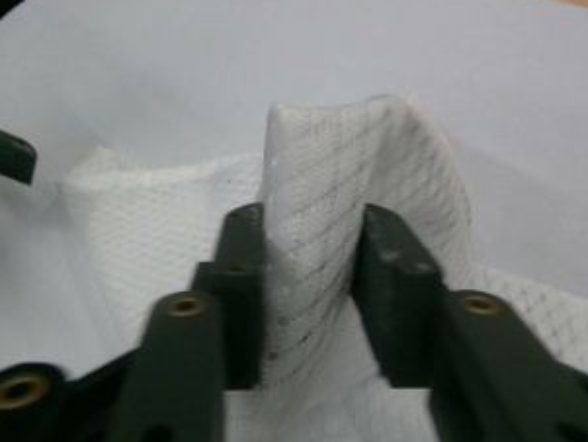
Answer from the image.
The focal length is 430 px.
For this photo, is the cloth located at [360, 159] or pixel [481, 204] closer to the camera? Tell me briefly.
The cloth located at [360, 159], by the look of it.
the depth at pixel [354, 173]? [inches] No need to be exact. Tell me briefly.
Roughly 4 in from the viewpoint.
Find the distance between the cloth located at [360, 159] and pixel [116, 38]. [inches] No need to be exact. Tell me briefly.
I get 13 in.
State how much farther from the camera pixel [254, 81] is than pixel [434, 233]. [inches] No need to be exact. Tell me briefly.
Roughly 5 in farther from the camera.
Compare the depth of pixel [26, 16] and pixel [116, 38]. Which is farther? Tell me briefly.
Pixel [26, 16], it's more distant.
